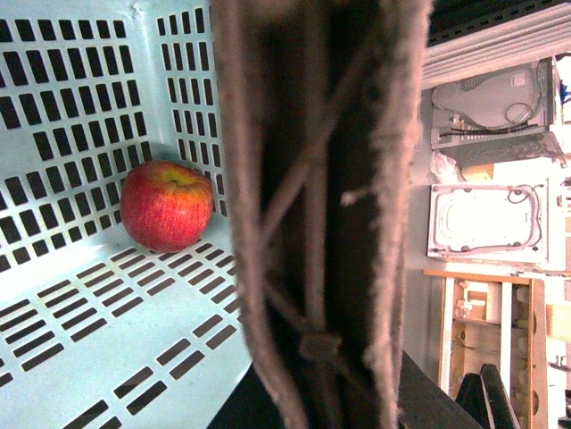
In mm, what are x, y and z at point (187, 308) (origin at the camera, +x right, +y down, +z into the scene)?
(-73, 67, 266)

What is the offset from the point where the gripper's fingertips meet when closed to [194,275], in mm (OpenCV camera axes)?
(-83, 25, 191)

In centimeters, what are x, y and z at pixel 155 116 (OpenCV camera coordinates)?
(-11.6, -9.1, 31.7)

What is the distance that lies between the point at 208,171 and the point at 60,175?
116 millimetres

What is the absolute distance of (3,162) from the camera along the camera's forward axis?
0.248 meters

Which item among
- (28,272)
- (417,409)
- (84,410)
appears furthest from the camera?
(28,272)

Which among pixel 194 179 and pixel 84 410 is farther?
pixel 194 179

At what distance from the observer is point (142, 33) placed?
0.949 feet

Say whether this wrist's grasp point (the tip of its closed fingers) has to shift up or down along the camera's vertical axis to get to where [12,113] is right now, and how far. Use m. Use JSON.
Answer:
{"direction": "up", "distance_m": 0.094}

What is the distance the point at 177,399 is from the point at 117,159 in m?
0.203

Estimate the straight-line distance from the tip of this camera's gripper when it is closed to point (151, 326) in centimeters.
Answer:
19.2

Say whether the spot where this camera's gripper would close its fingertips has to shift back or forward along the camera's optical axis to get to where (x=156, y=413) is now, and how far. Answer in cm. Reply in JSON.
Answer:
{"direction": "forward", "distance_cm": 10.2}

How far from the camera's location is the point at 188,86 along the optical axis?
0.962ft

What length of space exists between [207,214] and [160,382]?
138mm

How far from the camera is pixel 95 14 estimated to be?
262mm

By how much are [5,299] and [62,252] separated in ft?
0.166

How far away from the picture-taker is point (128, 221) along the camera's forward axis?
11.14 inches

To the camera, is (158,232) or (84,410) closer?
(84,410)

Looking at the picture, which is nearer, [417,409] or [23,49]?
[417,409]

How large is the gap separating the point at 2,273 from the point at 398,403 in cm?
31.4

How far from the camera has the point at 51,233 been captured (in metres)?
0.287

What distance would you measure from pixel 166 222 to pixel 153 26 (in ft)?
0.525

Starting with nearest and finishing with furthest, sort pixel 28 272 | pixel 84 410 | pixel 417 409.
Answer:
pixel 417 409 < pixel 84 410 < pixel 28 272

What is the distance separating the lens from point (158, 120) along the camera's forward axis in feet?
1.046

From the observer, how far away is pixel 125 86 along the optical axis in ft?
0.963

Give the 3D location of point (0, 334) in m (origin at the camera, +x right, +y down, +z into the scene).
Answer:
(-0.199, 0.080, 0.246)

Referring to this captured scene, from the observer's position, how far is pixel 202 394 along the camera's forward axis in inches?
8.42
